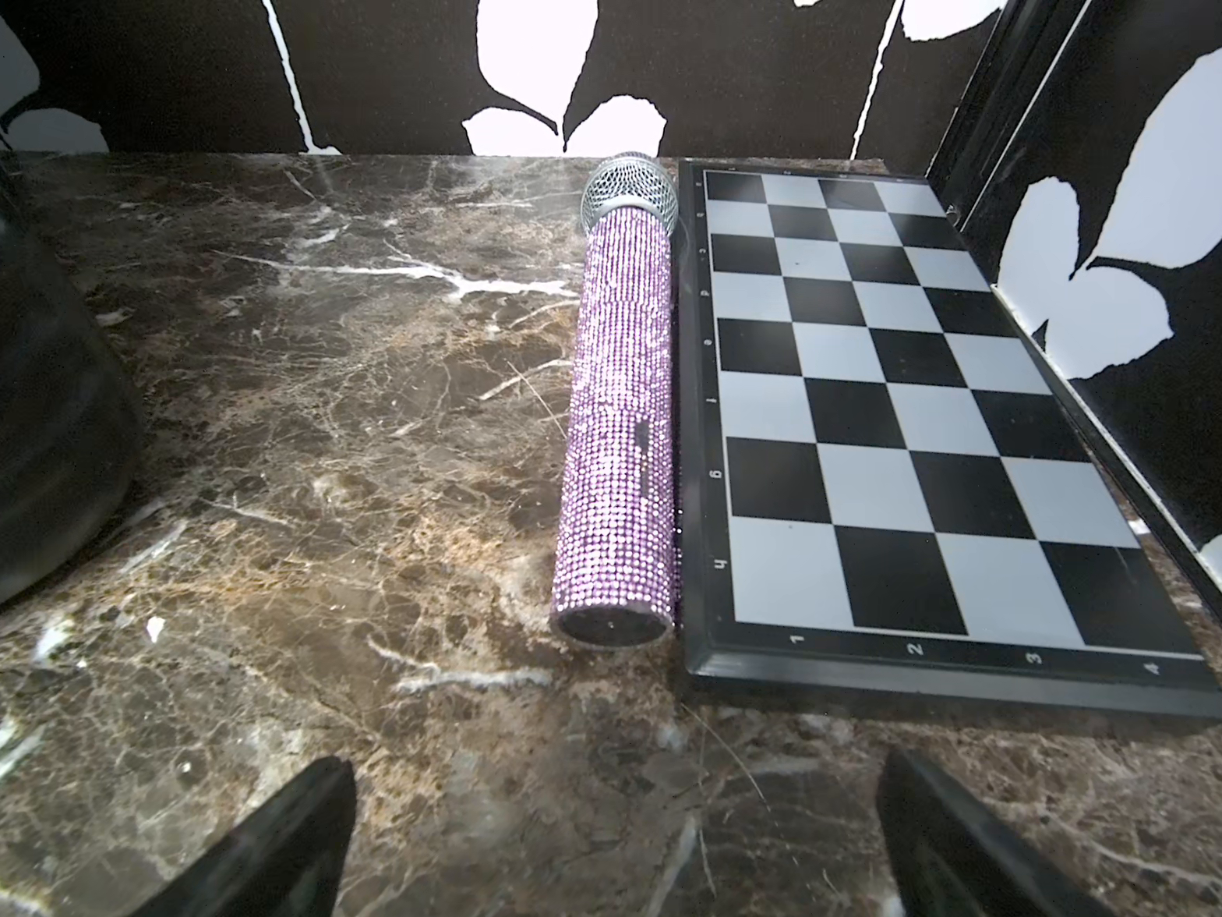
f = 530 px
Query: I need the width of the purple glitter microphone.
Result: About 3.5 centimetres.
